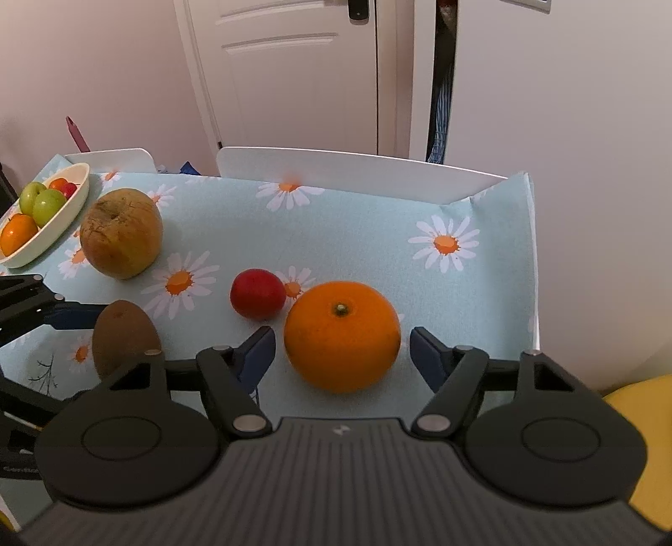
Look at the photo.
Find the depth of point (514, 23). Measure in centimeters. 17.2 cm
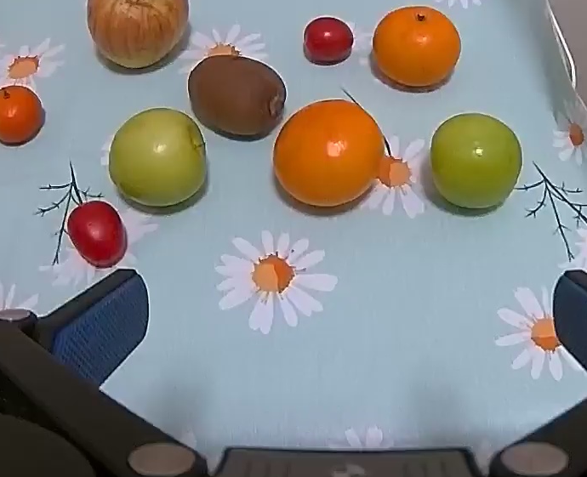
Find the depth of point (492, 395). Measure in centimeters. 29.1 cm
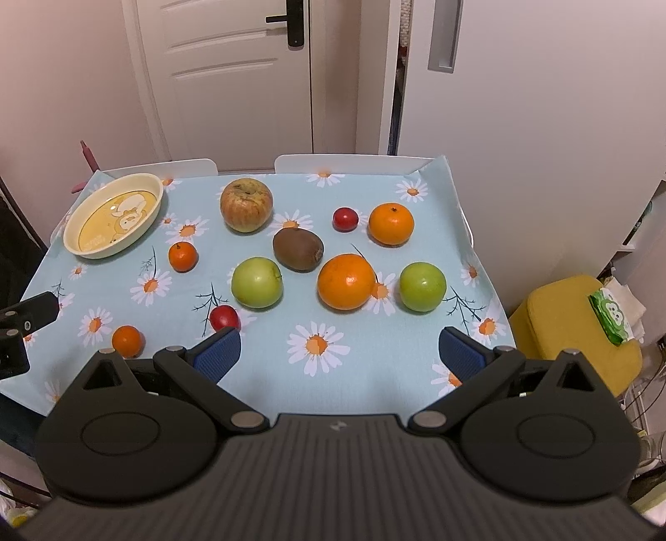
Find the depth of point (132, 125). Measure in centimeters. 110.8 cm
